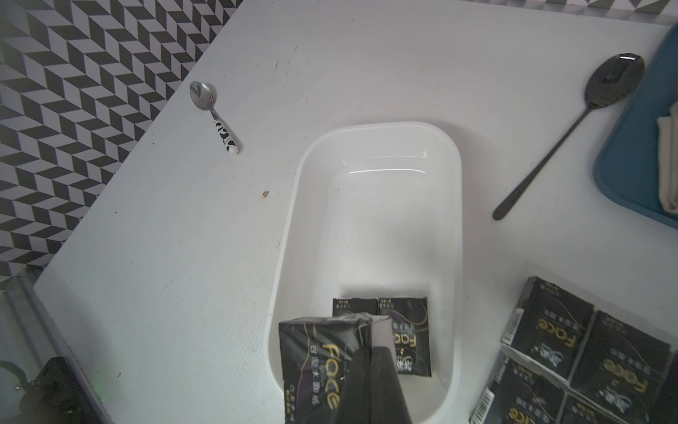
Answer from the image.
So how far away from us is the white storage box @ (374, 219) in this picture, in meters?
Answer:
Roughly 0.275 m.
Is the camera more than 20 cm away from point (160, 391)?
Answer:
Yes.
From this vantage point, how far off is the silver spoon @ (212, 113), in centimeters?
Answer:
Roughly 40.9 cm.
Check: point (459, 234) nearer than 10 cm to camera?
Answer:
No.
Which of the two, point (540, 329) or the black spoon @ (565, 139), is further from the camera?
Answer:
The black spoon @ (565, 139).
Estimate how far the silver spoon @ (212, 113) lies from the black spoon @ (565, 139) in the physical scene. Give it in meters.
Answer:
Roughly 0.499 m.
